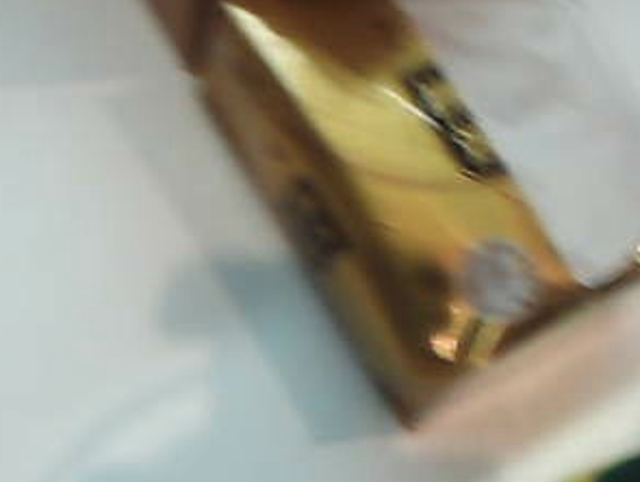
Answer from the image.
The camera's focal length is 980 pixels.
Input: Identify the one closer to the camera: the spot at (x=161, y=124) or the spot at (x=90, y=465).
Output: spot at (x=90, y=465)
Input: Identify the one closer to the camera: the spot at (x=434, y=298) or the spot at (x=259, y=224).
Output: spot at (x=434, y=298)
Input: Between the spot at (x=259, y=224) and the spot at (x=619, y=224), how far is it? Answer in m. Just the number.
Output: 0.118
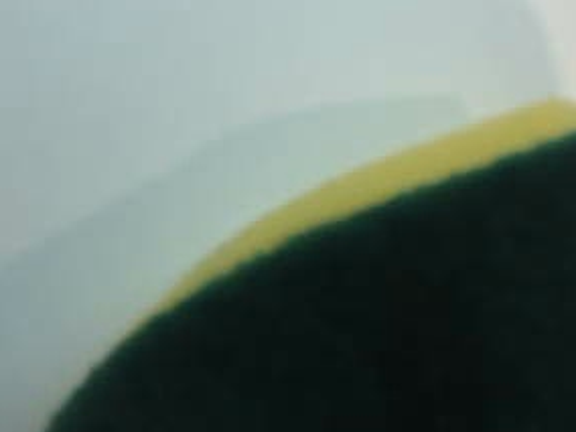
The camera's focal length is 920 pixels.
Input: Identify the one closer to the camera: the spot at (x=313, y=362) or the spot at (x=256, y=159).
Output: spot at (x=313, y=362)
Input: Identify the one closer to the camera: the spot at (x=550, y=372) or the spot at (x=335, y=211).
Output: spot at (x=550, y=372)
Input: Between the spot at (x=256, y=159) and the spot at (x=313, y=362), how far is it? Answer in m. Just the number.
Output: 0.034
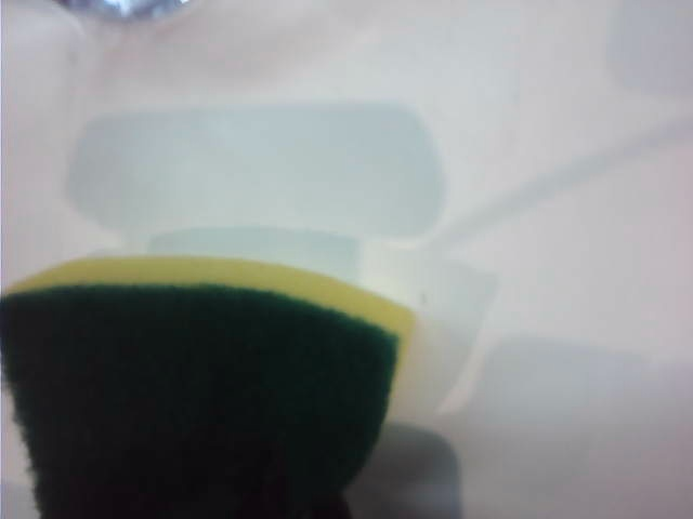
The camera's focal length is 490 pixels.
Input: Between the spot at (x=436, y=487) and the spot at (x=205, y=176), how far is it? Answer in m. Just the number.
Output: 0.082
